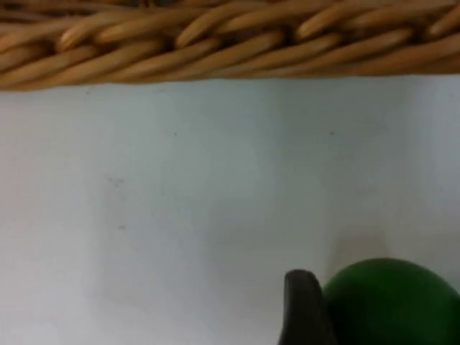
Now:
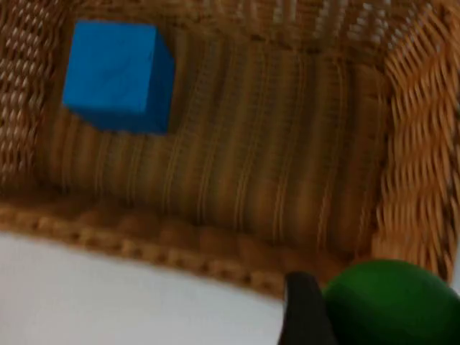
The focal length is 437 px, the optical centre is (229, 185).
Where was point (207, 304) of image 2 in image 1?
[208, 215]
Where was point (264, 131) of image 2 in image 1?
out of view
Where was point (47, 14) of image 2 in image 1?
out of view
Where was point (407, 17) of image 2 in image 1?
out of view
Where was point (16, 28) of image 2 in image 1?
out of view
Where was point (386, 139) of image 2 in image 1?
out of view
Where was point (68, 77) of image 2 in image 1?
out of view
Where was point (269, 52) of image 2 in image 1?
out of view
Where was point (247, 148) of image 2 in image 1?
out of view
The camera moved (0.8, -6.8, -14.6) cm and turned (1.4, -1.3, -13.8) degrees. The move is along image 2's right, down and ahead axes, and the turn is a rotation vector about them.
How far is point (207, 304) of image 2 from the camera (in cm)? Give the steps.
In image 1: (208, 215)
Lens distortion: small
Corrected for the turn = (208, 215) rotated by (-1.4, 1.3, 13.8) degrees = (210, 221)
Shift in y = 221 - 304 = -83 px
Pixels from centre = 221 - 185 = 36 px
Depth = (focal length * move down - pixels from centre * move ahead) / shift = (437 * (-6.8) - 36 * (-14.6)) / (-83) = (-2971.6 - (-525.6)) / (-83) = -2446 / (-83) = 29.5 cm
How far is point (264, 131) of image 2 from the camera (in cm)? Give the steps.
In image 1: out of view, so can't triangulate
Depth by eye: about 29.5 cm
